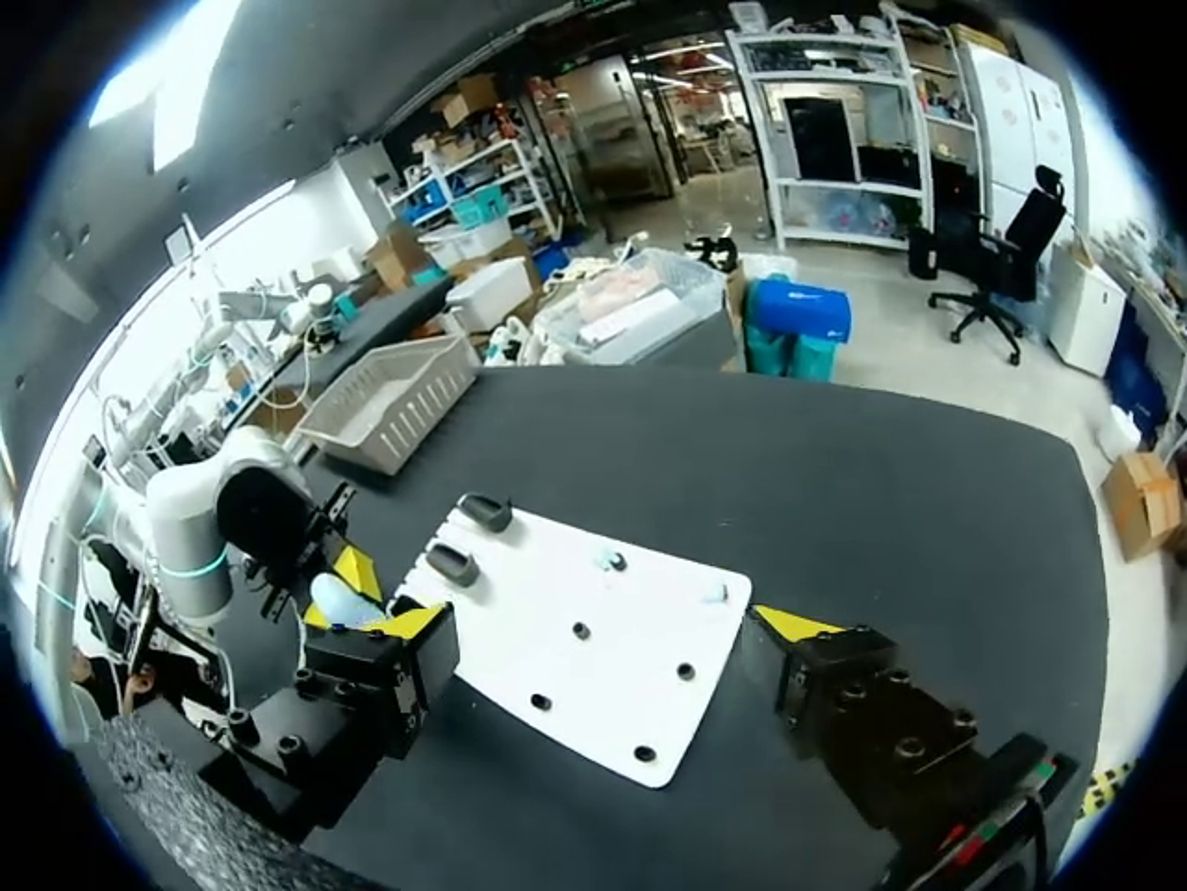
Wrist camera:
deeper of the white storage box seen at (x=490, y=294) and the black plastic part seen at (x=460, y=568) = white storage box
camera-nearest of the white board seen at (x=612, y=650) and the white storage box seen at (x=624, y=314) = white board
